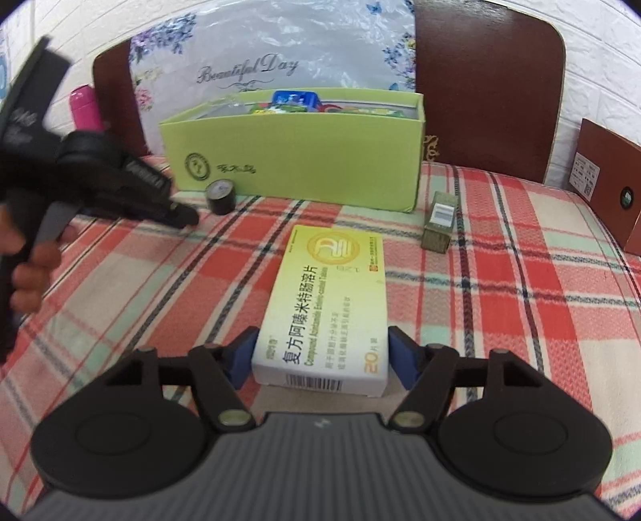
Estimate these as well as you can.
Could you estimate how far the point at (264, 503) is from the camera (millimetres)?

~34 mm.

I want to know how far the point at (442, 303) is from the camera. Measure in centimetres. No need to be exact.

~18 cm.

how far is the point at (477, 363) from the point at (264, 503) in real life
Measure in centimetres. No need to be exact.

~8 cm.

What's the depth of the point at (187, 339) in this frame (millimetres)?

~166 mm.

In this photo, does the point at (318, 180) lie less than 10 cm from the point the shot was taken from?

Nope.

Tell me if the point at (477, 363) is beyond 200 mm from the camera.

Nope.

